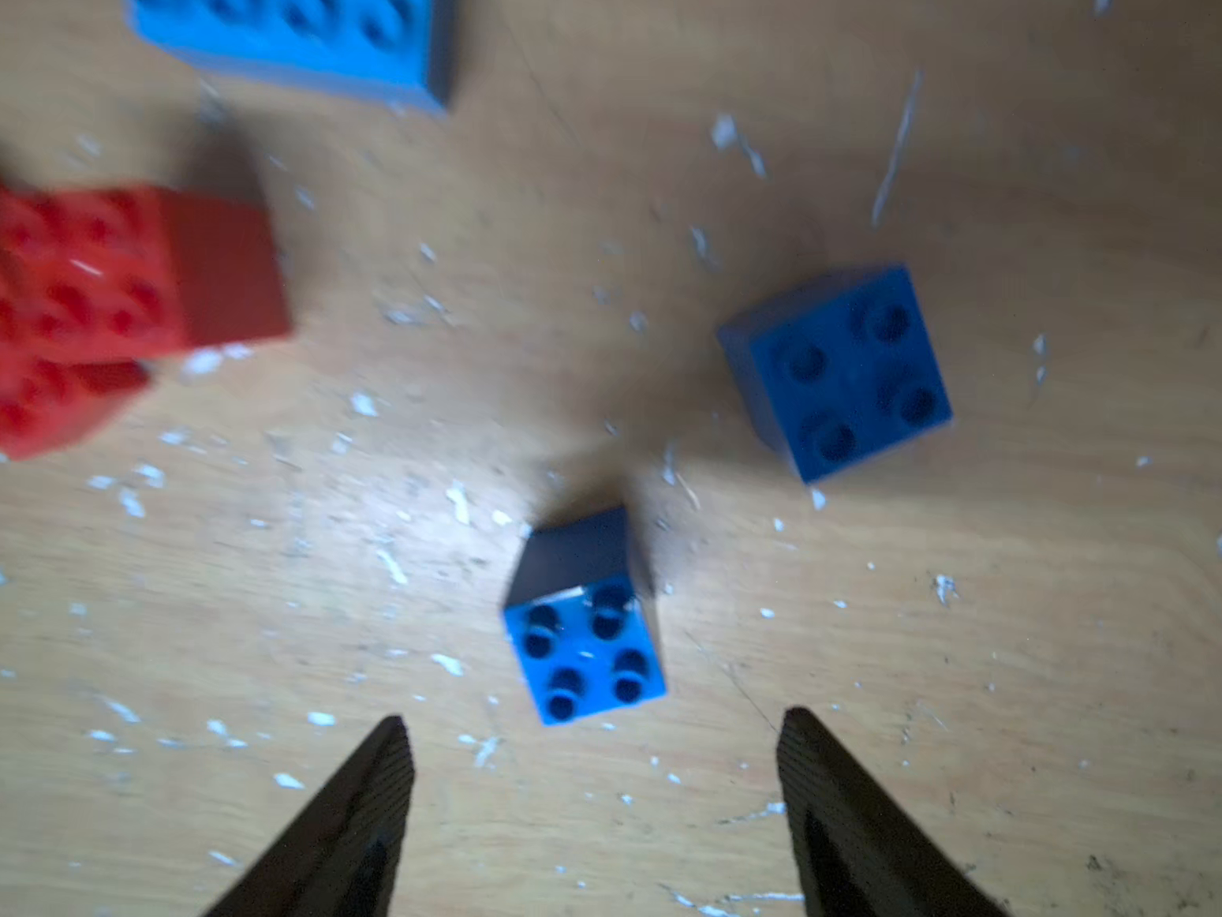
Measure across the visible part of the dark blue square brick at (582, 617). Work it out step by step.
Real span ≈ 3.3 cm
Edges: (510, 639), (650, 598)
Apparent span = √((650 - 510)² + (639 - 598)²) = 146 px
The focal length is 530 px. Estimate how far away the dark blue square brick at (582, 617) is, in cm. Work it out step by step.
Distance = focal length × real span / apparent span = 530 × 3.3 / 146 = 12.0 cm
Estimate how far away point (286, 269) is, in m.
0.14
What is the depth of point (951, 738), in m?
0.17
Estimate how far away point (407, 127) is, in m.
0.13
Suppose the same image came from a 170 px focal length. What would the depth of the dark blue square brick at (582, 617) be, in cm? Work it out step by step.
Distance = focal length × real span / apparent span = 170 × 3.3 / 146 = 3.8 cm
